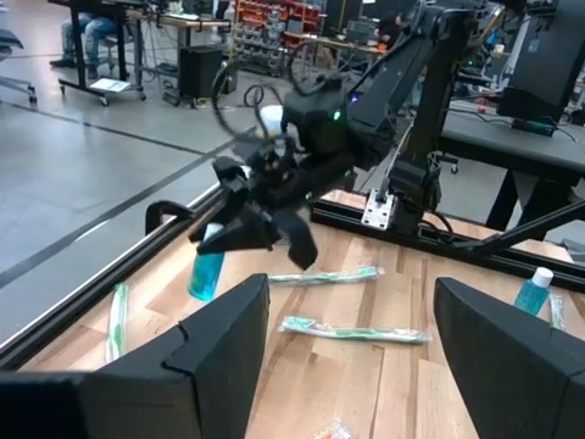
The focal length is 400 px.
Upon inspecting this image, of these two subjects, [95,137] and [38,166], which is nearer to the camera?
[38,166]

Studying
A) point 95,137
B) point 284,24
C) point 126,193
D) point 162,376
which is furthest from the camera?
point 284,24

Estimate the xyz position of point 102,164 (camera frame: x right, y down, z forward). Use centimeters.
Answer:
(-136.6, -40.1, 294.0)

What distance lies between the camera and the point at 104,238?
7.014 feet

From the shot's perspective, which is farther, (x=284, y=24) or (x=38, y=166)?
(x=284, y=24)

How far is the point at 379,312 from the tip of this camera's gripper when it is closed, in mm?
478

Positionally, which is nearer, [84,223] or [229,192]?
[229,192]

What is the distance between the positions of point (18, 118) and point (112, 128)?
72.3 centimetres

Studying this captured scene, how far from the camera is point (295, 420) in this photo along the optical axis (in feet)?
1.301

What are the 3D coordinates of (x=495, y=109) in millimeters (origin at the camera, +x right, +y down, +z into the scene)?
(675, -366, 1269)

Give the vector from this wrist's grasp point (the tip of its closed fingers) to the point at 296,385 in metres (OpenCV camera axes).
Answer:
(-0.012, 0.164, 0.325)

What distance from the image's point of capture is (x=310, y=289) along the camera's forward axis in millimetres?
585

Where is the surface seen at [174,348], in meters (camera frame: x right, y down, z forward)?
(-0.020, 0.022, 0.067)

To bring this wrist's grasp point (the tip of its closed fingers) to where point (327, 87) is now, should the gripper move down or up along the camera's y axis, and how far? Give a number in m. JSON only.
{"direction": "up", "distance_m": 0.164}

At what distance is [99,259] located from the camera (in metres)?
1.974

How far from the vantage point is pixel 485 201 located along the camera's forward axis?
10.119 ft

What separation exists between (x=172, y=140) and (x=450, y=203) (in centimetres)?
240.1

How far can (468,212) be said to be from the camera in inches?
112.31

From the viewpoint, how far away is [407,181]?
2.226 ft

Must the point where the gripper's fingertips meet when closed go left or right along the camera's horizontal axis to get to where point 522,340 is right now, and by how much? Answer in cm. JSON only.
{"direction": "right", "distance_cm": 2.4}

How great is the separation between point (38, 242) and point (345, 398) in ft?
6.818

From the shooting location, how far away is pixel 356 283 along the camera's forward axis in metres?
0.612

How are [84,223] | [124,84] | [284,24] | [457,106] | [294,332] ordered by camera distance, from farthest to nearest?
[284,24] → [124,84] → [84,223] → [457,106] → [294,332]

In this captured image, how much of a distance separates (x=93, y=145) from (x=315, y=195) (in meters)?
3.218

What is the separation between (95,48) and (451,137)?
4.355 m

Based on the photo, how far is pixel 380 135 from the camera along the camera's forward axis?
0.472m

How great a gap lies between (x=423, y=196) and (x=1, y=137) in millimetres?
3439
